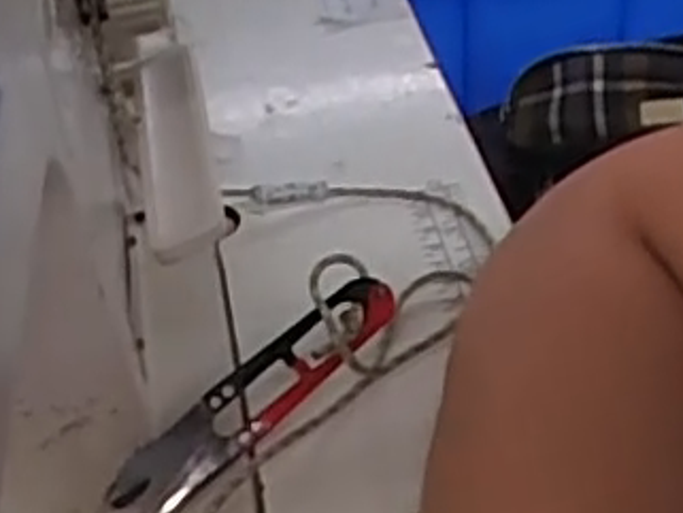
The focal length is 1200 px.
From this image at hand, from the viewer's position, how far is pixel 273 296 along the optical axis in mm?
438

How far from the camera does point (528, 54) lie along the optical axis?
0.857 metres

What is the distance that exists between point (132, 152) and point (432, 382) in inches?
5.30

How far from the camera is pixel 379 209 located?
46.7 centimetres

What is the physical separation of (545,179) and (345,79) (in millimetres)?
137

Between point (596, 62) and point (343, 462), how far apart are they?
0.375 metres

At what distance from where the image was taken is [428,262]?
0.450m

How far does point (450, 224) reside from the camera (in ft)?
1.512

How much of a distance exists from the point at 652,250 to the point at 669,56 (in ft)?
1.305

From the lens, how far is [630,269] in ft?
1.074

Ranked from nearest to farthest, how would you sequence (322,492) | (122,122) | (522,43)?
(322,492) < (122,122) < (522,43)

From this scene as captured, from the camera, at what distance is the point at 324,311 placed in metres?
0.385

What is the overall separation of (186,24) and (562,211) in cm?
29.9

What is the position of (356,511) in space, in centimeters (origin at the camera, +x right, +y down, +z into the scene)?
(0.4, 7.7, 36.6)

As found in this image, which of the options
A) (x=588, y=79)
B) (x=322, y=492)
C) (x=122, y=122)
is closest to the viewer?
(x=322, y=492)

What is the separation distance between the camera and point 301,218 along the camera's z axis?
46.9 cm

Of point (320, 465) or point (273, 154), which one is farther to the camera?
point (273, 154)

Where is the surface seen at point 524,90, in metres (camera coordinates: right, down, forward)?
(0.108, -0.098, 0.705)

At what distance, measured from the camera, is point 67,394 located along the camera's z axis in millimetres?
336

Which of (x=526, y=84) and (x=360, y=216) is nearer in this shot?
(x=360, y=216)

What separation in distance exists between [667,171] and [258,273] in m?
0.169

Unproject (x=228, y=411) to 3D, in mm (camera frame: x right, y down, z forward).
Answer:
(-35, 49, 378)

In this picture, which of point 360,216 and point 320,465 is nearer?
point 320,465
